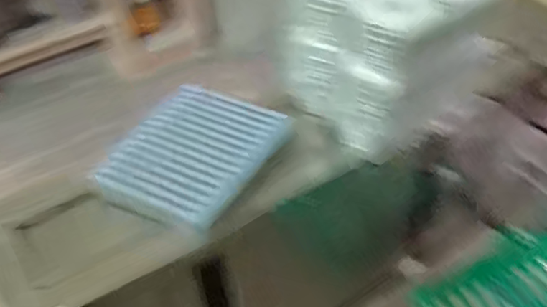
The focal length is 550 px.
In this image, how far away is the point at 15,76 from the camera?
254.9 centimetres

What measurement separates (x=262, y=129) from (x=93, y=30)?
7.081 feet

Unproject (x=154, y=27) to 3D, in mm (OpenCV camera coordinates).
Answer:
(-552, -589, 2600)

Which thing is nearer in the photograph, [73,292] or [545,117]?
[73,292]

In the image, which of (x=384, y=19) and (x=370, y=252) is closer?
(x=384, y=19)

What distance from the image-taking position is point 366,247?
779mm

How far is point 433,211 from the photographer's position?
773 mm

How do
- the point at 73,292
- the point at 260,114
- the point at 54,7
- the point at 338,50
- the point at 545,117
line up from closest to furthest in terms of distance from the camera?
1. the point at 73,292
2. the point at 338,50
3. the point at 260,114
4. the point at 545,117
5. the point at 54,7

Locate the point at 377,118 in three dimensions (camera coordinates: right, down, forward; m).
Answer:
(0.094, -0.031, 0.488)

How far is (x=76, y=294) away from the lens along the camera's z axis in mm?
431

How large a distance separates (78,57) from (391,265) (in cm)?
220.2

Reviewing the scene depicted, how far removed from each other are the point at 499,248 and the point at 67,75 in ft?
8.01

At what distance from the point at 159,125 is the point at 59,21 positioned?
200.9 centimetres

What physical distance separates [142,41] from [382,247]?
6.977ft

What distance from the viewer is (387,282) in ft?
2.60

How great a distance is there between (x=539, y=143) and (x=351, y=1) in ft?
1.22

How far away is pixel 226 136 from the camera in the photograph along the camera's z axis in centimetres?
52.9

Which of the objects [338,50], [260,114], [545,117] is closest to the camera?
[338,50]

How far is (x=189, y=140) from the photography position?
52.2 centimetres

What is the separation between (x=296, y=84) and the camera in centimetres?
54.9

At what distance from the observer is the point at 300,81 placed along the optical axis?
541mm

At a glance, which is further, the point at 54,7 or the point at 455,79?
the point at 54,7

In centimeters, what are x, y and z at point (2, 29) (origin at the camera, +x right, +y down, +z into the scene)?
(-111.8, -51.6, 233.9)
